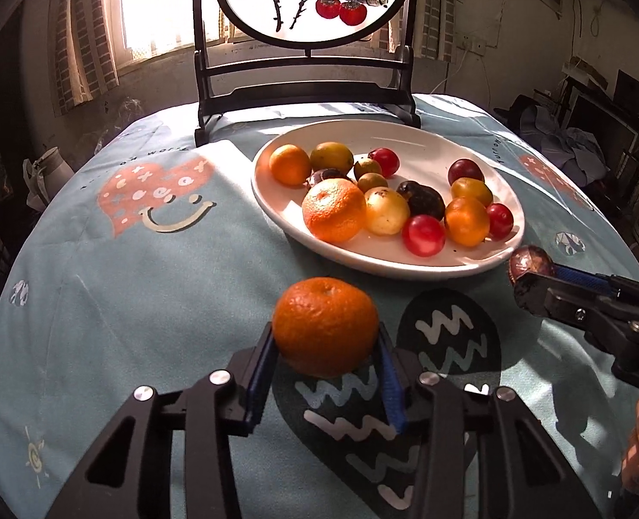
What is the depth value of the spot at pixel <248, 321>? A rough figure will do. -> 156mm.
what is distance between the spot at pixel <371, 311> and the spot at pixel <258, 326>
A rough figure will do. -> I get 78mm.
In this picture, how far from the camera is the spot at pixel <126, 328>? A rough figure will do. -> Roughly 143mm.
